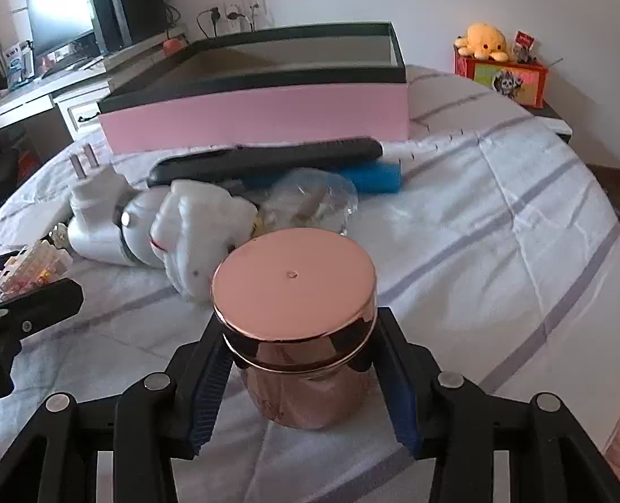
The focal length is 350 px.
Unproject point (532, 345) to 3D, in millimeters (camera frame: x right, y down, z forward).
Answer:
(91, 40, 118)

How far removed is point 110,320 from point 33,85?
66.09 inches

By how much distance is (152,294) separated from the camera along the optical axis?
0.538 feet

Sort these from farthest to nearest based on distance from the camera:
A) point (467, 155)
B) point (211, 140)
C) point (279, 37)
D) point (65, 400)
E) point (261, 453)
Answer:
point (279, 37)
point (211, 140)
point (467, 155)
point (261, 453)
point (65, 400)

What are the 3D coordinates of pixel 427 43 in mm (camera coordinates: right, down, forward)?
(452, -778, 1095)

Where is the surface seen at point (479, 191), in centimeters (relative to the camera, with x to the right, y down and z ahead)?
(10.2, -3.5, 19.1)

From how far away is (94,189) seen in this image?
0.16 m

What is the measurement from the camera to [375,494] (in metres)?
0.09

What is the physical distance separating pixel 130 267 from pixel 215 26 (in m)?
1.38

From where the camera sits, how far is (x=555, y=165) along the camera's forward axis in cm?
20.3

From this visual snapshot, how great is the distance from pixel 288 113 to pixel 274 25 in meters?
1.19

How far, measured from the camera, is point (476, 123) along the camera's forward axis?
256 mm

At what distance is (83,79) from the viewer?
849 mm

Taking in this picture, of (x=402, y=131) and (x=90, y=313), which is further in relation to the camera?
(x=402, y=131)

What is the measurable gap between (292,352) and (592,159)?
1.85 metres

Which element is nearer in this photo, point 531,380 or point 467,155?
point 531,380

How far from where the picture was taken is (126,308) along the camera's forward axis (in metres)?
0.16

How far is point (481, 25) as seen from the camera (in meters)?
0.88

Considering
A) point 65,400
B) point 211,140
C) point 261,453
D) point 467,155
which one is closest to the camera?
point 65,400

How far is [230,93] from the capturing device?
24.2cm

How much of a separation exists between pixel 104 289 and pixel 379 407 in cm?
15.3

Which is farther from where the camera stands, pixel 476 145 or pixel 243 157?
pixel 476 145

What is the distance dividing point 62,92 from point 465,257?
1323mm
